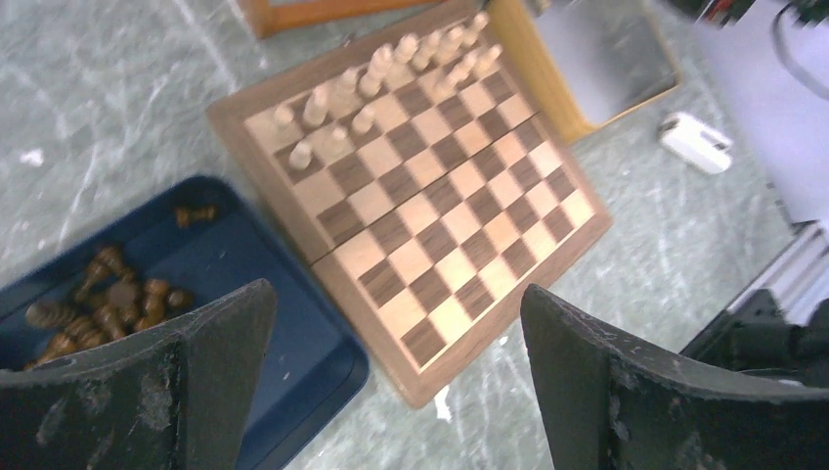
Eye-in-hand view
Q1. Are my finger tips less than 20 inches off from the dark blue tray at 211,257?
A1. Yes

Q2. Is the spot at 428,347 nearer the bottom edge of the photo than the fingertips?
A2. Yes

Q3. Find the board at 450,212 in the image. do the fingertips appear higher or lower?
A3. Lower

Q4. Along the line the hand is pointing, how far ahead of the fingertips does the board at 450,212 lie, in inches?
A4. 6.9 inches

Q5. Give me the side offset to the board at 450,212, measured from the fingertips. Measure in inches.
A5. 1.5 inches to the right

